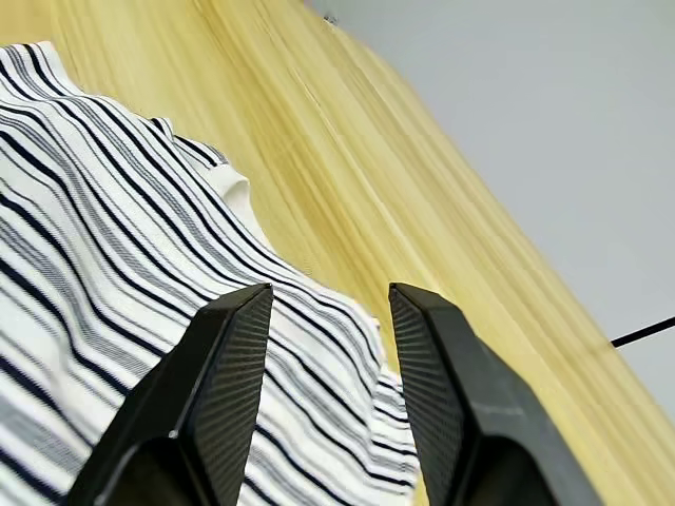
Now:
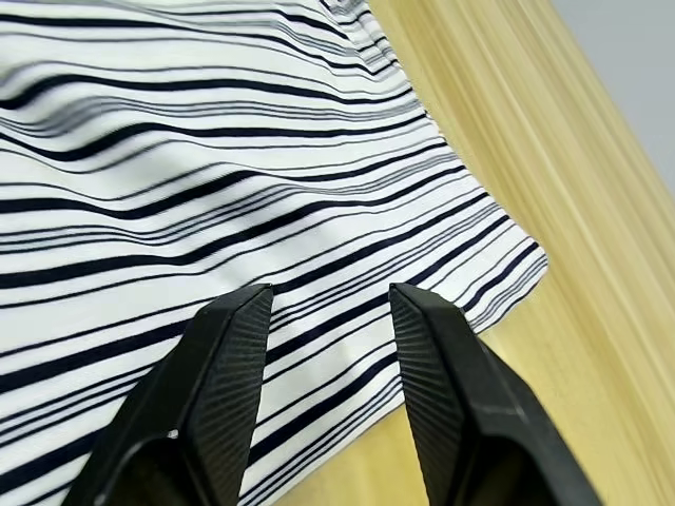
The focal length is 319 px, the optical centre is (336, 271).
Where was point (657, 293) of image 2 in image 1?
[512, 351]
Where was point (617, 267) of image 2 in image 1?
hidden
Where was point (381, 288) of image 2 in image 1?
hidden
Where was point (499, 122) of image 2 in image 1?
[345, 218]
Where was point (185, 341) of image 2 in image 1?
on the gripper
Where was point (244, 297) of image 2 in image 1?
on the gripper
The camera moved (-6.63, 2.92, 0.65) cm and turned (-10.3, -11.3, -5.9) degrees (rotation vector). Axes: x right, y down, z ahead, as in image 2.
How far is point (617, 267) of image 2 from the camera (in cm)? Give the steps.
Match in image 1: hidden, so can't triangulate
Depth ≈ 29.1 cm
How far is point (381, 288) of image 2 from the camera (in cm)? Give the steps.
Match in image 1: hidden, so can't triangulate
Depth ≈ 14.7 cm
